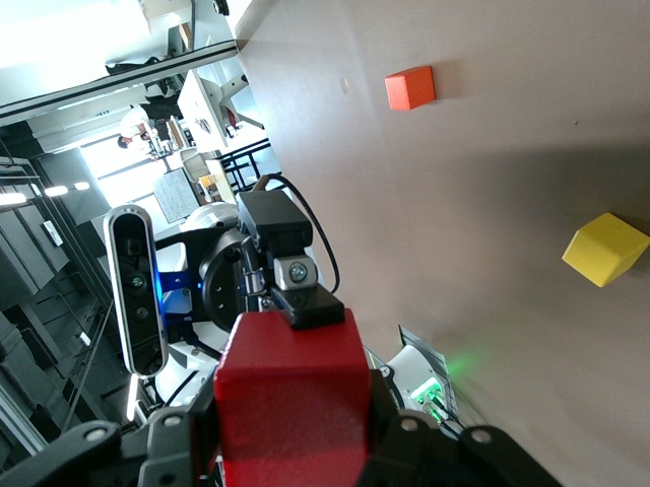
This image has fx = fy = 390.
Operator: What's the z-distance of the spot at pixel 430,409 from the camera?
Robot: 99.3 centimetres
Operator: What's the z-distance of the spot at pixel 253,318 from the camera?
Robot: 15.6 centimetres
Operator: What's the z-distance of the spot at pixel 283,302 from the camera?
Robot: 15.0 centimetres
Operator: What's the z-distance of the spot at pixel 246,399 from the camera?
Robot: 11.9 centimetres
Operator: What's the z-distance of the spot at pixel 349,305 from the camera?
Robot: 143.5 centimetres
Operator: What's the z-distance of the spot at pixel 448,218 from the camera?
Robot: 67.4 centimetres
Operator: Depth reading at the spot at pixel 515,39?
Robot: 42.5 centimetres
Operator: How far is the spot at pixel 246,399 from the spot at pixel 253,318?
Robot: 4.1 centimetres
